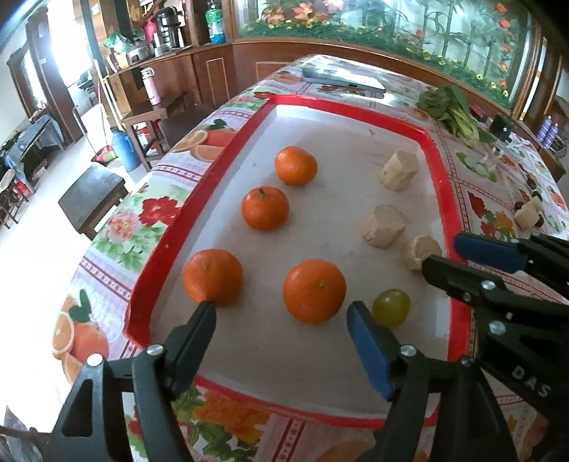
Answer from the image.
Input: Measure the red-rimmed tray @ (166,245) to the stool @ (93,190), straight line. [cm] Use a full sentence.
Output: The estimated distance from the stool @ (93,190) to the red-rimmed tray @ (166,245) is 81.1 cm.
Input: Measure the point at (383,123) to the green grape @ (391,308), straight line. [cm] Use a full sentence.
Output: The estimated distance from the green grape @ (391,308) to the point at (383,123) is 22.3 cm.
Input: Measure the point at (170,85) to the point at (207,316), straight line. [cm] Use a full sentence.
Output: The estimated distance from the point at (207,316) to the point at (170,85) is 154.1 cm.
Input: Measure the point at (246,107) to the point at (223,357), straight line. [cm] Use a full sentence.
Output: The estimated distance from the point at (223,357) to the point at (246,107) is 29.3 cm.
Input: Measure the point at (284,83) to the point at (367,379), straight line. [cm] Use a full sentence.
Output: The estimated distance from the point at (367,379) to the point at (284,83) is 42.2 cm.
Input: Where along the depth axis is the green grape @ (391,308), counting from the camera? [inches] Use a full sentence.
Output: The green grape @ (391,308) appears at a camera distance of 4.5 in.
